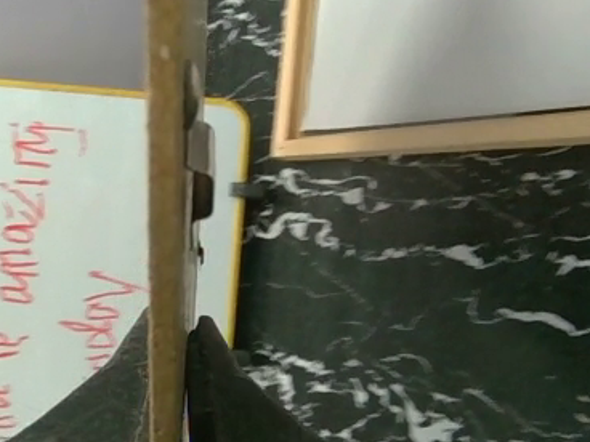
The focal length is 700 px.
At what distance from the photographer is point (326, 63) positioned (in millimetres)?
614

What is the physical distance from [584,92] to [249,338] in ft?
1.11

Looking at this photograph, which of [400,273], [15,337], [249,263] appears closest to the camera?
[400,273]

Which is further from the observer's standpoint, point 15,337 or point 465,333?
point 15,337

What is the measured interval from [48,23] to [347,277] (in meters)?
0.38

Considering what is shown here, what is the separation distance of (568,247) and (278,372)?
0.26 m

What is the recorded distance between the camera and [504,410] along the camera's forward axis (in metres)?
0.47

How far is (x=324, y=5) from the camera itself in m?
0.62

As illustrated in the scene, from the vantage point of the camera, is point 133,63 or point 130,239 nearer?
point 130,239

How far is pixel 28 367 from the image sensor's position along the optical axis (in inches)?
22.95

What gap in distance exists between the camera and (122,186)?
61.0cm

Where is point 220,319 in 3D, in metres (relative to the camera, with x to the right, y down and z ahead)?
(-0.069, 0.089, 0.622)

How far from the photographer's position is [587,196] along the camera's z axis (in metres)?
0.46

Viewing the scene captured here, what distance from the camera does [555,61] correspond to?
0.48 meters

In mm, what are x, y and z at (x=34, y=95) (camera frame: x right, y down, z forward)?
(-233, -113, 597)

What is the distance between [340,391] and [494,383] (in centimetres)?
12.8

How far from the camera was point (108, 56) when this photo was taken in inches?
27.57

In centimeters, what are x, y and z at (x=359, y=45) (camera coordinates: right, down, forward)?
(5.1, -14.4, 59.1)

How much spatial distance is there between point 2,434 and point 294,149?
358 millimetres

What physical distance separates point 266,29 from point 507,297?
343 mm

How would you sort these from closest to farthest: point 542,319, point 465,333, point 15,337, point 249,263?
point 542,319 < point 465,333 < point 15,337 < point 249,263

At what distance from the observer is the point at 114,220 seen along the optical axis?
607mm

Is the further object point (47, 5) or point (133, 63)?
point (133, 63)
